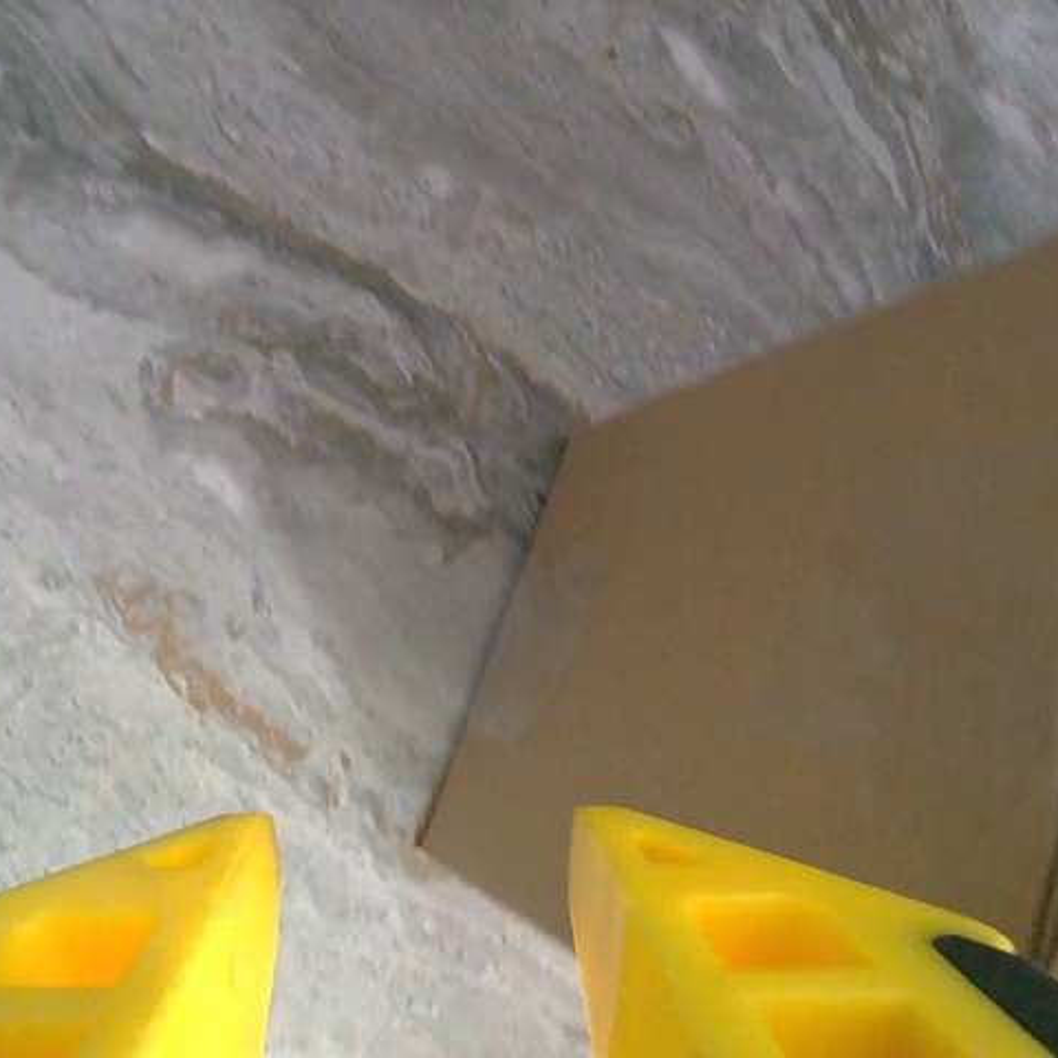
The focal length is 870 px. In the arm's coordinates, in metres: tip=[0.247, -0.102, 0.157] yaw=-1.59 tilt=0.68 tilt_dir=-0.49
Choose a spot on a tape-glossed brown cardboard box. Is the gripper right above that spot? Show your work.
Tape-glossed brown cardboard box: at (805, 616)
Spot straight below the gripper: (230, 742)
Error right in the image ≈ 0.088 m
Error up in the image ≈ 0.029 m
Image right, in the arm's axes = (cos(yaw), sin(yaw)) = (cos(-1.59), sin(-1.59)) = (-0.019, -1.000)
Image up, in the arm's axes = (-sin(yaw), cos(yaw)) = (1.000, -0.019)
Move = error right · image right + error up · image up = 0.088 · (-0.019, -1.000) + 0.029 · (1.000, -0.019) = (0.027, -0.089) m
Goal = tip + move = (0.247, -0.102) + (0.027, -0.089) = (0.274, -0.191) m
Distance to move = √(0.027² + (-0.089)²) = 0.093 m
Lined up (within 0.02 m)? 0.093 ≥ 0.02, so no
